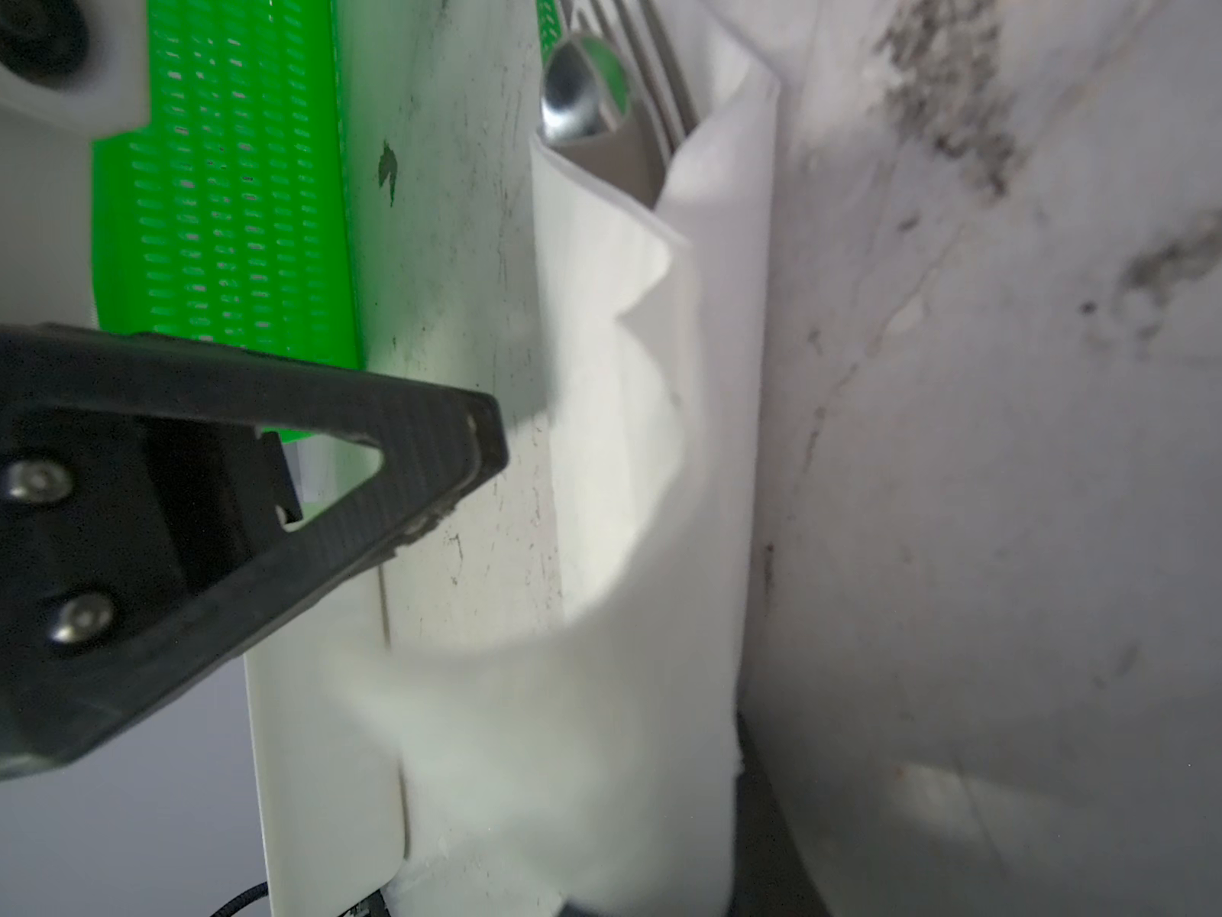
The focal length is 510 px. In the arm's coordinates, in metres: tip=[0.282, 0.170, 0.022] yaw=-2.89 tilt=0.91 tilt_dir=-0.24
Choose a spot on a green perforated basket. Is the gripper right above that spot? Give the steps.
Green perforated basket: pixel (219, 192)
Where the gripper would land: (717, 716)
Offset right in the image ~ -0.269 m
Offset up in the image ~ 0.150 m
Image right, in the arm's axes = (cos(yaw), sin(yaw)) = (cos(-2.89), sin(-2.89)) = (-0.969, -0.249)
Image up, in the arm's axes = (-sin(yaw), cos(yaw)) = (0.249, -0.969)
Move = offset right * image right + offset up * image up = -0.269 * (-0.969, -0.249) + 0.150 * (0.249, -0.969) = (0.298, -0.078) m
Target = tip + move = (0.282, 0.170) + (0.298, -0.078) = (0.580, 0.092) m
Length of the move = sqrt(0.298**2 + (-0.078)**2) = 0.308 m
Lined up (within 0.02 m)? 0.308 >= 0.02, so no
